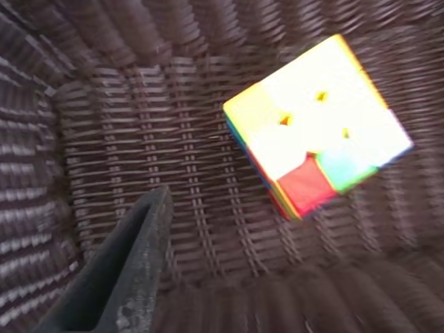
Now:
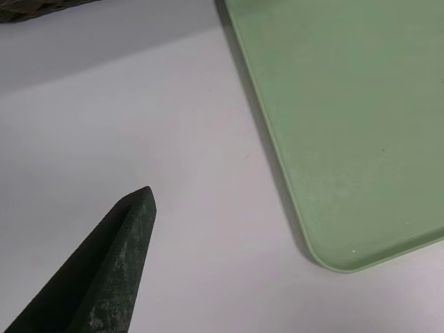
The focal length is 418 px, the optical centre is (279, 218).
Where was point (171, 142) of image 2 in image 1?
out of view
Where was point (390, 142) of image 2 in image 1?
out of view
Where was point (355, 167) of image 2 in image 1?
out of view
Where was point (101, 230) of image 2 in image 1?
on the gripper
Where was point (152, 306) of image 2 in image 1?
out of view
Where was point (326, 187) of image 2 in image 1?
out of view
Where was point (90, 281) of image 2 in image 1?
on the gripper
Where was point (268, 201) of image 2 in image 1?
out of view
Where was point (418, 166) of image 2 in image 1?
out of view
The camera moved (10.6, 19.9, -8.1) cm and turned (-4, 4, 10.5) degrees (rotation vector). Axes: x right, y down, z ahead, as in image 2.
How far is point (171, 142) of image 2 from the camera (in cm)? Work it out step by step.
Match in image 1: out of view, so can't triangulate
Depth ≈ 33.4 cm
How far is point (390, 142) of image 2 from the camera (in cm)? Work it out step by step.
Match in image 1: out of view, so can't triangulate
Depth ≈ 35.2 cm
